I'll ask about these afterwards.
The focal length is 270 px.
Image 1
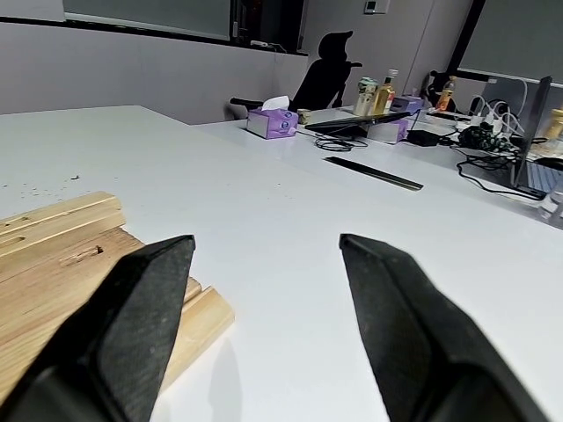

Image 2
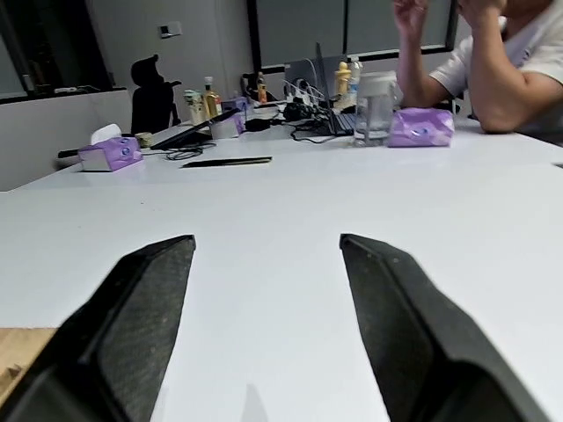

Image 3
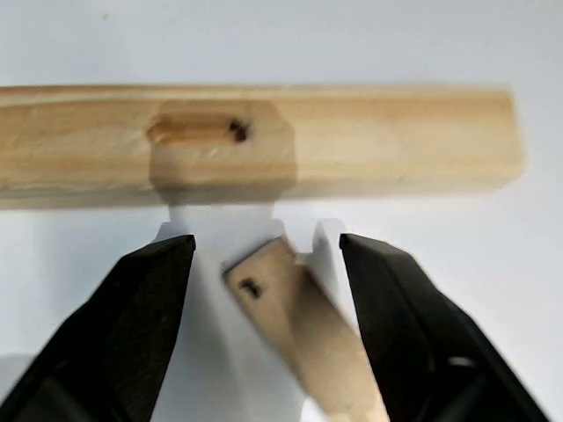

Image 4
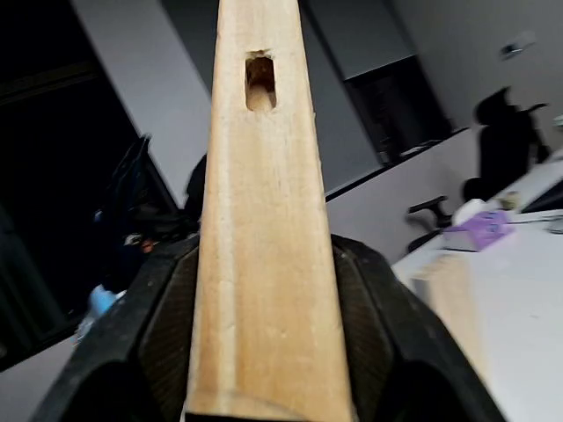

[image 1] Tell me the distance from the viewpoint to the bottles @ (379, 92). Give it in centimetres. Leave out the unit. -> 107
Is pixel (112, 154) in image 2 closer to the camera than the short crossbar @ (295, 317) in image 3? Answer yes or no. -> No.
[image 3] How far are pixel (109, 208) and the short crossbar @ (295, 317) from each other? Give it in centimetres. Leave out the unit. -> 8
